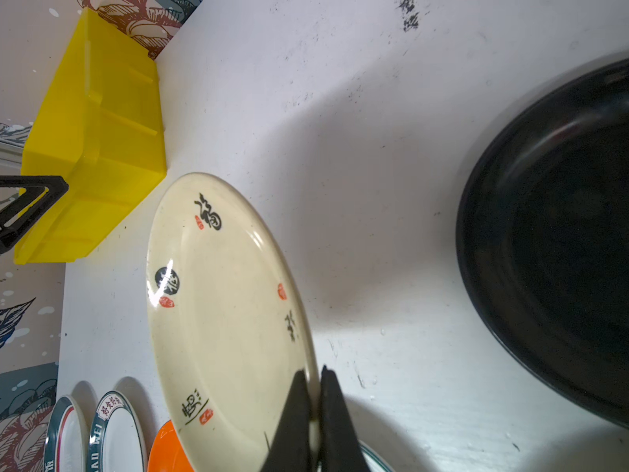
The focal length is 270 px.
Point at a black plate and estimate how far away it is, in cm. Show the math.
Location: (593, 245)
Opposite edges: (574, 79), (574, 403)
Size in pixels = 403 - 79 = 324 px
True size: about 14.2 cm
Distance from the camera = focal length * true size / size in pixels = 270 * 14.2 / 324 = 11.8 cm
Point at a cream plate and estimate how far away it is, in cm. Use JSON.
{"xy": [225, 319], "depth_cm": 14.7}
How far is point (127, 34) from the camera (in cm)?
43.5
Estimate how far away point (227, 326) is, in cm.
14.7
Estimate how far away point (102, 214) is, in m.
0.42
